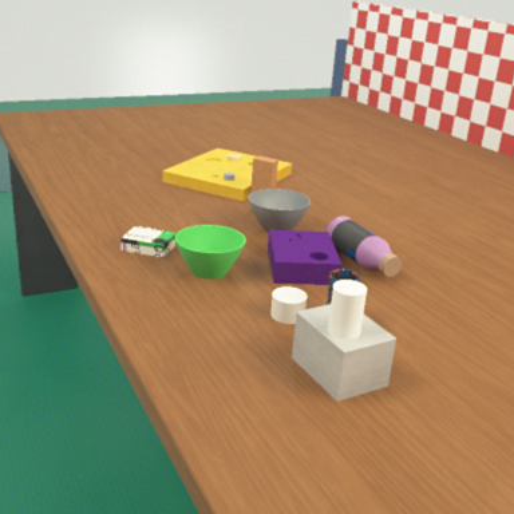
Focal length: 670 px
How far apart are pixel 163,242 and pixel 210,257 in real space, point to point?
4.6 inches.
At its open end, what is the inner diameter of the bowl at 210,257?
3.7 inches.
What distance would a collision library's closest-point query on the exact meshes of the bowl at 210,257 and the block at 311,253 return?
1.7 inches.
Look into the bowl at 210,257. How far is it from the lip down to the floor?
1.8 inches.
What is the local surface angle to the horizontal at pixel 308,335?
90°.
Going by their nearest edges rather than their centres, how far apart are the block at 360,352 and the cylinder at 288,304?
2.5 inches.
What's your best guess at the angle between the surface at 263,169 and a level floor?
90°.
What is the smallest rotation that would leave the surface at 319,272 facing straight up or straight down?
90°.
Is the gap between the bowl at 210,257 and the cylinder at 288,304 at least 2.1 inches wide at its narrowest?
Yes.
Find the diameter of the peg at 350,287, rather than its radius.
1.3 inches.
